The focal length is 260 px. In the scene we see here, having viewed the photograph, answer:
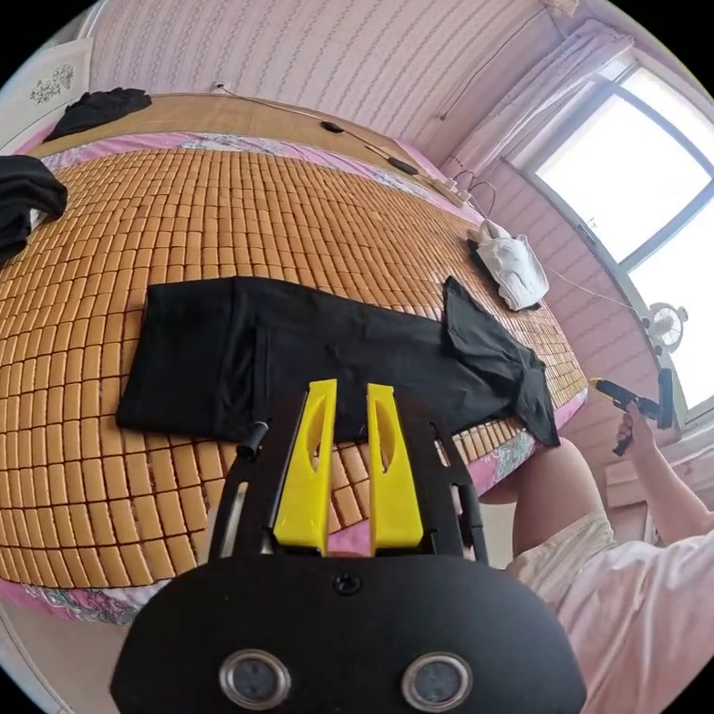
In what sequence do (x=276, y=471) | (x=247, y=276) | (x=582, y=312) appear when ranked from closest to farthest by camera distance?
(x=276, y=471)
(x=247, y=276)
(x=582, y=312)

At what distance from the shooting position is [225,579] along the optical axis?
1.54 inches

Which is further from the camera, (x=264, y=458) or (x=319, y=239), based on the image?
(x=319, y=239)

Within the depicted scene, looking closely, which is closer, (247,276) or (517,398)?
(247,276)

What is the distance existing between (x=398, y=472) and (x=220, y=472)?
220 millimetres

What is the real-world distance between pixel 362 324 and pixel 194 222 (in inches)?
13.50

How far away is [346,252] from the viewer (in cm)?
49.1

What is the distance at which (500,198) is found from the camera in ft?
4.864

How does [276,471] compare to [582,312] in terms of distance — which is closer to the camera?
[276,471]

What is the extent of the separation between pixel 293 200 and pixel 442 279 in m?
0.398

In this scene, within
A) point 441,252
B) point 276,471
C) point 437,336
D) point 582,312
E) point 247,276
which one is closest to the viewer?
point 276,471

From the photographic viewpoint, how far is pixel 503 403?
0.462 metres

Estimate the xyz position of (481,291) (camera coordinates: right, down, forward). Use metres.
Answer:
(0.358, -0.194, 0.682)

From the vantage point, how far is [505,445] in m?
0.424

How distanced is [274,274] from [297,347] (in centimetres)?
13.7

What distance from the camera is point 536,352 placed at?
669 millimetres

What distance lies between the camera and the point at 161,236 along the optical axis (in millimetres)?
319

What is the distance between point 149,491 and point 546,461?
732 mm

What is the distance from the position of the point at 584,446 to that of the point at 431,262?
5.571ft

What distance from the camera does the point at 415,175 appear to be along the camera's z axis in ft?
3.418

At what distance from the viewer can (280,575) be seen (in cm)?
4.2

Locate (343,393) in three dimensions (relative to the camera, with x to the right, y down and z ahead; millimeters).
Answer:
(-17, 46, 322)

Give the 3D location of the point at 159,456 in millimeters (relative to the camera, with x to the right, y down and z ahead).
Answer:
(-197, 93, 196)
